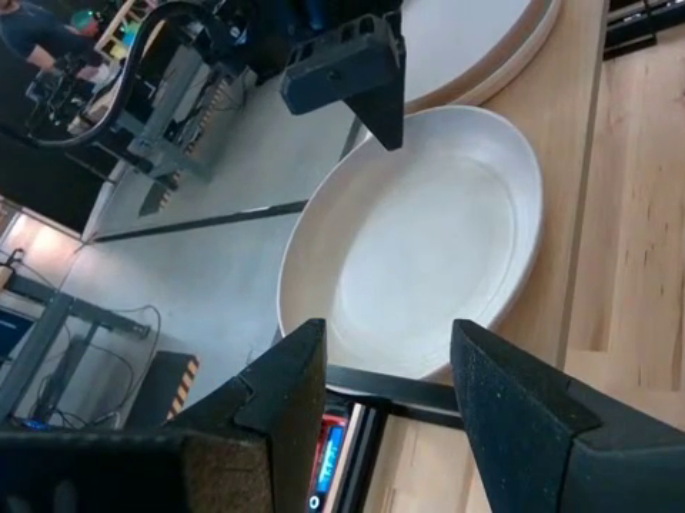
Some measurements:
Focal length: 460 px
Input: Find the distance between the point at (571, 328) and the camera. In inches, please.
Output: The point at (571, 328) sits about 14.5 inches away.
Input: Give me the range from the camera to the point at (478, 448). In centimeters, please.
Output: Close to 8.8 centimeters.
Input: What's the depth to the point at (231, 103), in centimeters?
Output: I'd estimate 393.3 centimeters.
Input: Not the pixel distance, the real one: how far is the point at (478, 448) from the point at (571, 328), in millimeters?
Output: I get 325 millimeters.
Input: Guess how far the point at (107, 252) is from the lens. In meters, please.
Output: The depth is 4.390 meters.
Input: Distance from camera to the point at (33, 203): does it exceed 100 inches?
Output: yes
